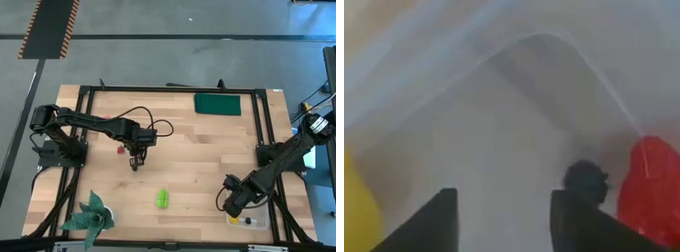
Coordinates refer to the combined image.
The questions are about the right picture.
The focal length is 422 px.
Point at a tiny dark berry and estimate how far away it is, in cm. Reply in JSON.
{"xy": [585, 177], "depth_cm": 14.8}
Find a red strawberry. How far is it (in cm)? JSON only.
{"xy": [670, 190], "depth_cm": 12.2}
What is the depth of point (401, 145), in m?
0.150
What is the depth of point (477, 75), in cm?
13.7
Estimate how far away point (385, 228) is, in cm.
16.7
